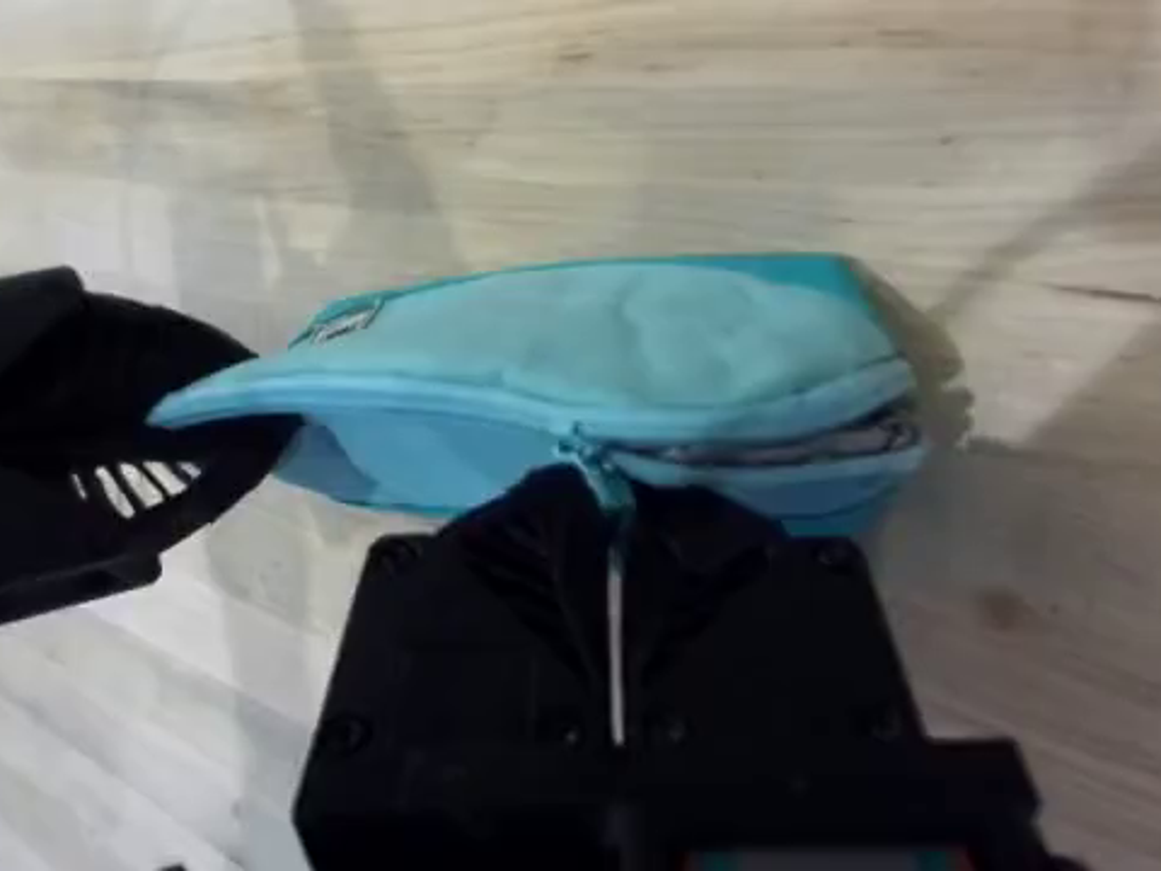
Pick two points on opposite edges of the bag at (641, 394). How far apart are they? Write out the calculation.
True size: about 19.8 cm
Edge pixels: (175, 394), (910, 394)
Apparent size = 910 - 175 = 735 px
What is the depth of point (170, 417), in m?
0.251
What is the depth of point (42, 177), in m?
0.464
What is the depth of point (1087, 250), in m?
0.215
